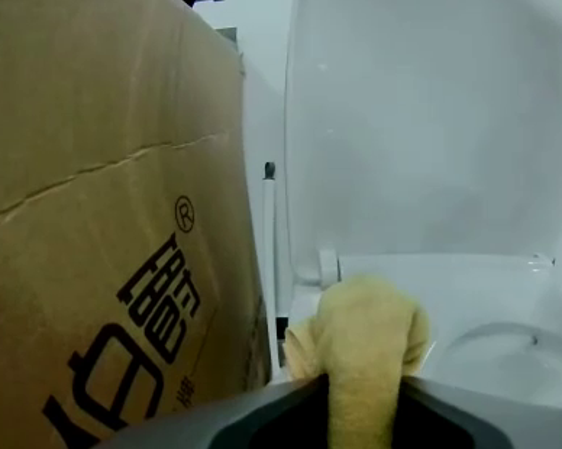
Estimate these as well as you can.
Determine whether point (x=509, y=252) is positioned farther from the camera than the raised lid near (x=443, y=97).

Yep

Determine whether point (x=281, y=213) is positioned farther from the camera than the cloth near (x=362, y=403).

Yep

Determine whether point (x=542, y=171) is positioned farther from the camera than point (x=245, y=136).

Nope

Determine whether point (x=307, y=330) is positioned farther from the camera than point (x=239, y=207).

Nope

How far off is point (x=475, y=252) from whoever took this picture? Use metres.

0.170

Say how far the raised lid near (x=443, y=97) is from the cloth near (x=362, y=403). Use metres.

0.211

